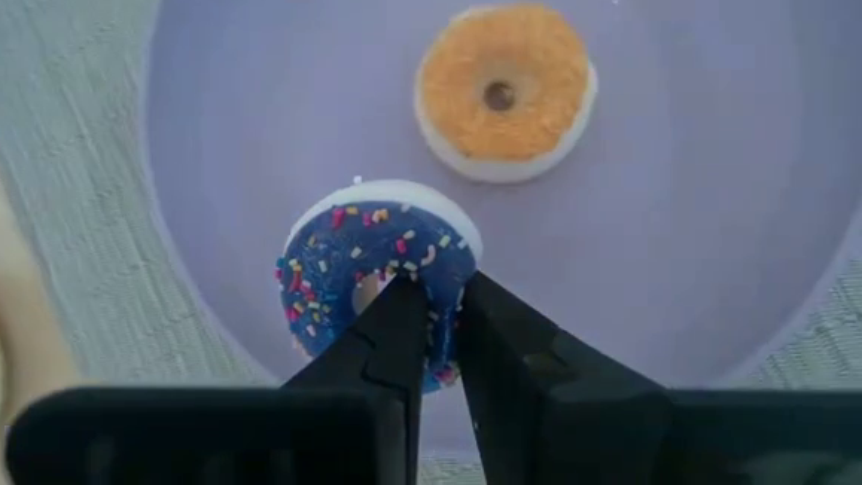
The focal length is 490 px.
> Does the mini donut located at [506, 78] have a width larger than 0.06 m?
No.
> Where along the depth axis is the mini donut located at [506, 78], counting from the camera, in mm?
Approximately 130 mm.
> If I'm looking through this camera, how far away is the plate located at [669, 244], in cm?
Approximately 14.0 cm.
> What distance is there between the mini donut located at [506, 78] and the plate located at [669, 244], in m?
Looks like 0.068 m.
